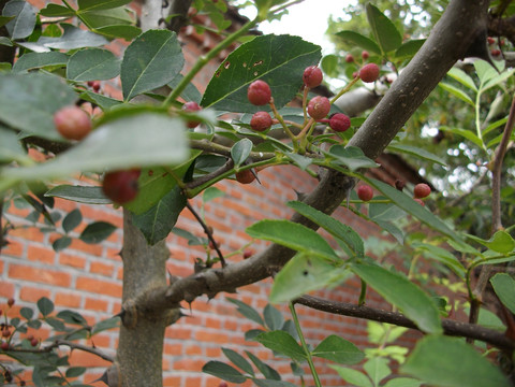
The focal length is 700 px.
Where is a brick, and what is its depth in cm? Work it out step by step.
Position in the image: (39, 275)
Edge pixels: (9, 270), (70, 281)
Size in pixels = sqrt((70 - 9)**2 + (281 - 270)**2) = 62 px
Physical size ~ 22.5 cm
Depth = focal length * physical size / size in pixels = 700 * 22.5 / 62 = 254.0 cm
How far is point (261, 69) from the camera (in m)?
0.89
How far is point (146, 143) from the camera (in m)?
0.57
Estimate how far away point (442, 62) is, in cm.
91.1
